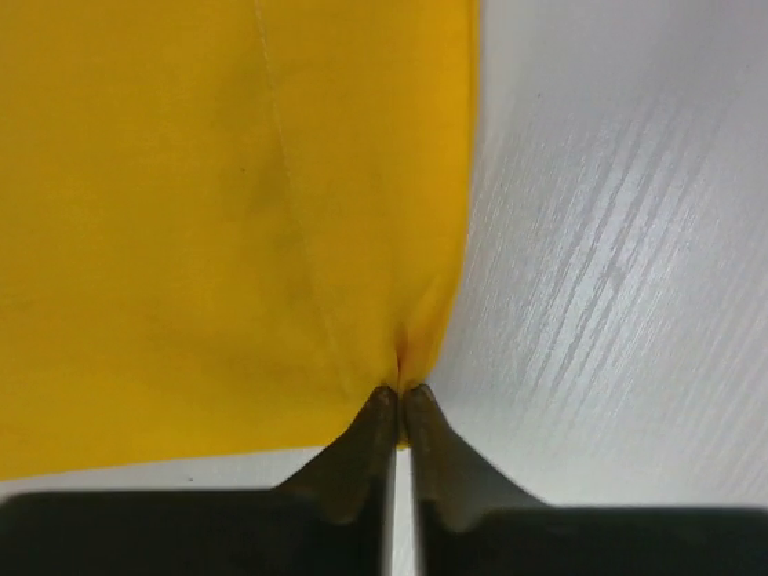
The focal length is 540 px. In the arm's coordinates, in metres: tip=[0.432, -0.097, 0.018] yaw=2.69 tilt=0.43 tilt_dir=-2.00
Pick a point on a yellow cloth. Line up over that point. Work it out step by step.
Yellow cloth: at (208, 190)
Spot straight below the gripper: (402, 398)
Error right in the picture ≈ -0.042 m
Error up in the picture ≈ 0.059 m
Picture right, in the arm's axes = (cos(yaw), sin(yaw)) = (cos(2.69), sin(2.69)) = (-0.900, 0.436)
Picture up, in the arm's axes = (-sin(yaw), cos(yaw)) = (-0.436, -0.900)
Move = error right × picture right + error up × picture up = -0.042 × (-0.900, 0.436) + 0.059 × (-0.436, -0.900) = (0.012, -0.071) m
Target = tip + move = (0.432, -0.097) + (0.012, -0.071) = (0.444, -0.168) m
Length of the move = √(0.012² + (-0.071)²) = 0.072 m
Lined up already (within 0.02 m)? 0.072 ≥ 0.02, so no
